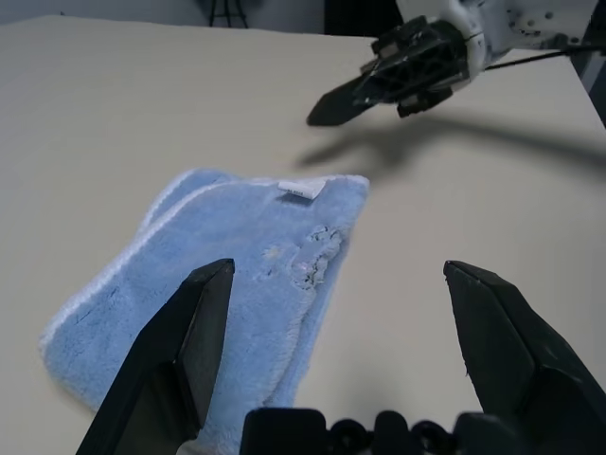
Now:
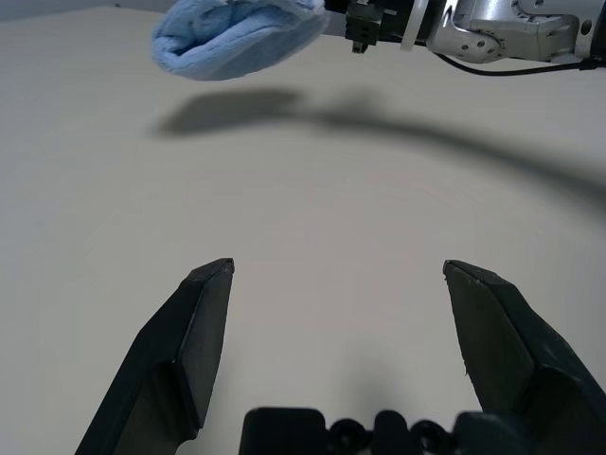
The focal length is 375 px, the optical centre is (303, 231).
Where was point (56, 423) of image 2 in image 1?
out of view
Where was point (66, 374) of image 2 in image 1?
[31, 422]
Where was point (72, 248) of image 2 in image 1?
[31, 288]
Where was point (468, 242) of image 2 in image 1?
[424, 238]
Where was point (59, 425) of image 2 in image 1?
out of view
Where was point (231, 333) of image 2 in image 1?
hidden
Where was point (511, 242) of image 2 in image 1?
[465, 233]
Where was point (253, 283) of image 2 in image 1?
hidden
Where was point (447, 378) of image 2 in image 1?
[407, 378]
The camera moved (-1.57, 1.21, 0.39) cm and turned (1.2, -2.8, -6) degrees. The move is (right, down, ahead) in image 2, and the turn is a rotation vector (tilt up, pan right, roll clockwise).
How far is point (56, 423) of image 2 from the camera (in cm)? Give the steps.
In image 1: out of view, so can't triangulate
Depth ~ 15.5 cm
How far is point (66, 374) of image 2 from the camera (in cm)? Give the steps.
In image 1: (31, 422)
Lens distortion: small
Corrected for the turn = (31, 422) rotated by (-1.2, 2.8, 6) degrees = (37, 397)
Parallax in x = 37 - 66 = -29 px
Pixels from centre = 37 - 303 = -266 px
Depth = (focal length * move right - pixels from centre * move ahead) / parallax = (375 * (-1.57) - (-266) * 0.39) / (-29) = (-588.75 - (-103.74)) / (-29) = -485.01 / (-29) = 16.7 cm
